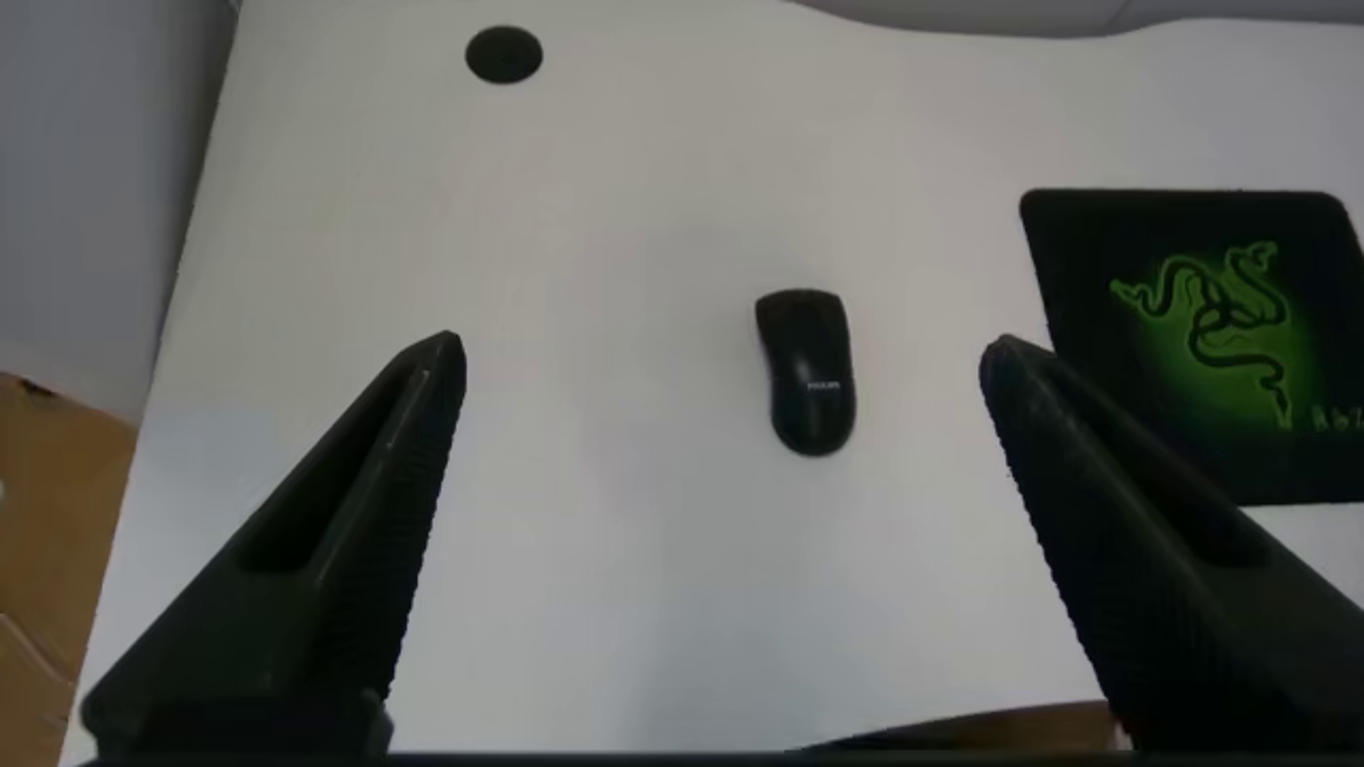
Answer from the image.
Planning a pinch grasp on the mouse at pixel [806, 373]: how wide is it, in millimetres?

I'd say 50mm.

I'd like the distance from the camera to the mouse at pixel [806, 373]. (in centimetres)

Roughly 42.7cm.

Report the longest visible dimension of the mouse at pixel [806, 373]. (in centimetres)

11.0cm or so.

